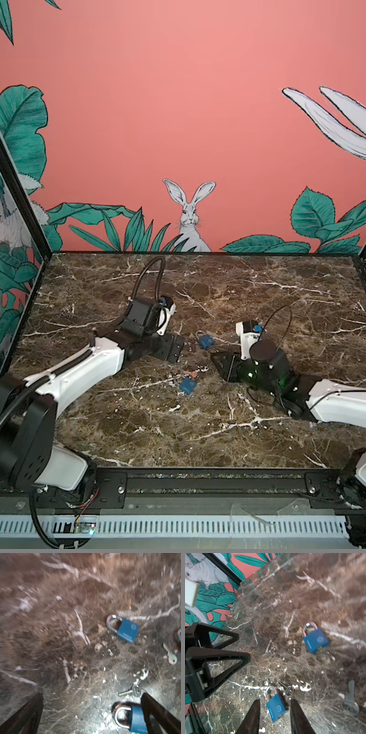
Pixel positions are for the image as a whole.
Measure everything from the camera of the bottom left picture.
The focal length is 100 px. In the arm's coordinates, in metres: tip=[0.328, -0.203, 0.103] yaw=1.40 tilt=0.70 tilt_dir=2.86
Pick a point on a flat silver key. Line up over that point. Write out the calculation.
Flat silver key: pixel (170, 654)
Where the gripper would land: (85, 683)
Gap right in the image: about 0.172 m
Gap up in the image: about 0.048 m
Image right, in the arm's axes = (cos(yaw), sin(yaw)) = (cos(1.40), sin(1.40)) = (0.170, 0.985)
Image up, in the arm's axes = (-sin(yaw), cos(yaw)) = (-0.985, 0.170)
Move = gap right * image right + gap up * image up = 0.172 * (0.170, 0.985) + 0.048 * (-0.985, 0.170) = (-0.018, 0.178) m
New position = tip + move = (0.328, -0.203) + (-0.018, 0.178) = (0.310, -0.025) m
Distance to move = sqrt((-0.018)^2 + 0.178^2) = 0.179 m
Lined up before moving (within 0.02 m)? 0.179 >= 0.02, so no
